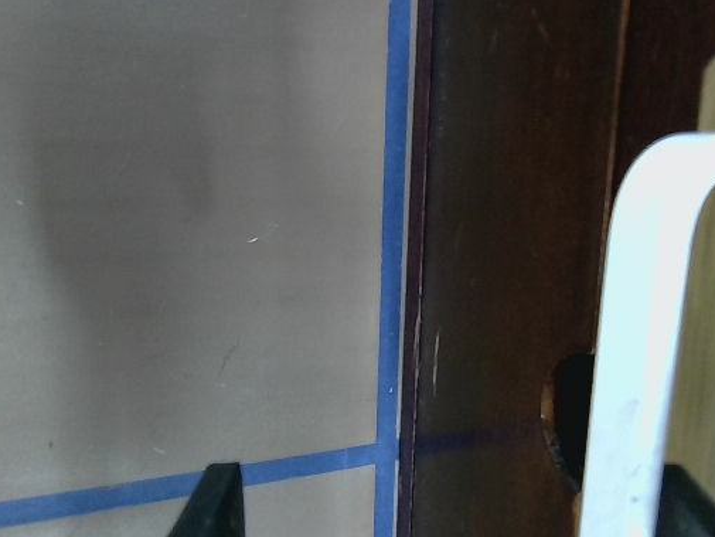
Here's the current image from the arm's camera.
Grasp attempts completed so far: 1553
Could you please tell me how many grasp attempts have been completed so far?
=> 1553 grasp attempts
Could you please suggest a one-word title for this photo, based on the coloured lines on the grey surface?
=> Tape
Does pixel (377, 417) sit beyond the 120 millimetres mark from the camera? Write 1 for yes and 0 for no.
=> 1
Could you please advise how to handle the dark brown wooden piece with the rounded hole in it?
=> Grip it firmly but gently, keeping hard edges away from its surface to avoid adding more scratches.
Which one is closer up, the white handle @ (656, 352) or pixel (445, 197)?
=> white handle @ (656, 352)
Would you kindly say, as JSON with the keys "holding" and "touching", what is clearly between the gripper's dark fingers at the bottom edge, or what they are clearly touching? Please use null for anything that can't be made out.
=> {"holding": null, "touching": null}
